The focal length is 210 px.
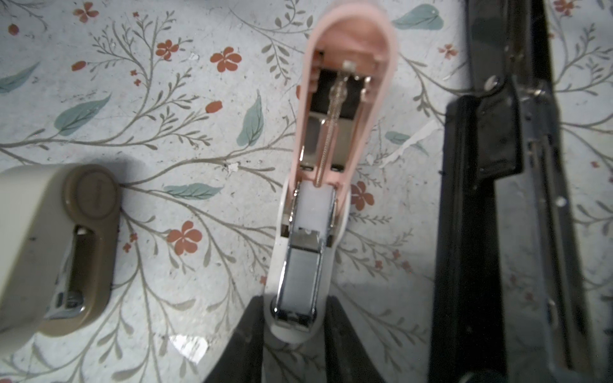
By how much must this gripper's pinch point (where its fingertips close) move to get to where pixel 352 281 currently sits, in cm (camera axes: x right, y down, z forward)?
(2.8, -0.9, 0.7)

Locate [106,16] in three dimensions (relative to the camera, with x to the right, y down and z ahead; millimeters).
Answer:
(-116, -98, 132)

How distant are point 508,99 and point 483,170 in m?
0.029

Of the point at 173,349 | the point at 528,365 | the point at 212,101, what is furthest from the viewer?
the point at 212,101

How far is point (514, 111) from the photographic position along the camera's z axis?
88 millimetres

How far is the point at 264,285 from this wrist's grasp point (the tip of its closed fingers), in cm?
1.6

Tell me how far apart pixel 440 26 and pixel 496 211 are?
0.370 feet

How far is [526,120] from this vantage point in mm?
90

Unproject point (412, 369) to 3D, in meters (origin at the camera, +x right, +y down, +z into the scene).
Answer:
(0.052, 0.075, 0.094)

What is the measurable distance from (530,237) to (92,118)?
0.207 m

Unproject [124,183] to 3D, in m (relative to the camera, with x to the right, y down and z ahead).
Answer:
(-0.087, -0.001, 0.110)

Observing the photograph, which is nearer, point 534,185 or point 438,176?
point 534,185

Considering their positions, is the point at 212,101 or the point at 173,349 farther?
the point at 212,101

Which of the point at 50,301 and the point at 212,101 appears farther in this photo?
the point at 212,101

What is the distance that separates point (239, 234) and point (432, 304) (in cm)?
9.6

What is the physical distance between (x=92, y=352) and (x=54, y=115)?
0.116 meters

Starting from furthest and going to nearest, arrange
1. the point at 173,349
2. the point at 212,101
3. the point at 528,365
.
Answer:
the point at 212,101 > the point at 173,349 > the point at 528,365

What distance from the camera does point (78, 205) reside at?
0.086m

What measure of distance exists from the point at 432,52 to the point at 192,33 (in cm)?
14.5

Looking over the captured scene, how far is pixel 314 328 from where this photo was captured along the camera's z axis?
7.2 cm

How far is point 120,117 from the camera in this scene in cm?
11.8

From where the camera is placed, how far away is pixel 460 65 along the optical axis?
12.8 cm

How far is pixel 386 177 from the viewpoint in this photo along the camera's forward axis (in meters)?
0.112

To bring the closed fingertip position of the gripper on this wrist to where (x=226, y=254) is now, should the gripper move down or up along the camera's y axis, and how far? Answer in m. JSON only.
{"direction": "up", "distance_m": 0.020}

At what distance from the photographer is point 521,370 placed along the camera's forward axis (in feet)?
0.235

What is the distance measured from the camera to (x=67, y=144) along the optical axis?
4.49 inches

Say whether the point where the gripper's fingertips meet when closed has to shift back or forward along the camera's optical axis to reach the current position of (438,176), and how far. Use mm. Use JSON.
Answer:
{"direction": "forward", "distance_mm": 19}
